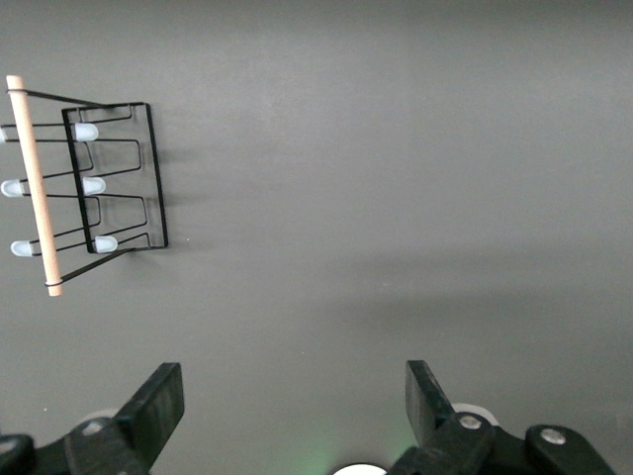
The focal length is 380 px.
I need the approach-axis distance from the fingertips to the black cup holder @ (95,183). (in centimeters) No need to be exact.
33 cm

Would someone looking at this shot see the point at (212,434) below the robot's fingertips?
yes

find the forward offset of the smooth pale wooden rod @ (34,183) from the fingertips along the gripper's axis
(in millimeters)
280 mm

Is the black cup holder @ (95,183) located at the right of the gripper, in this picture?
no

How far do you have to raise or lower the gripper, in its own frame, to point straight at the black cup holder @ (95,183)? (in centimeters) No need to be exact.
11 cm up

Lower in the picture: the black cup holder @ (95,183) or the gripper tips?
the gripper tips

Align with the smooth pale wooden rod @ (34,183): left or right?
left

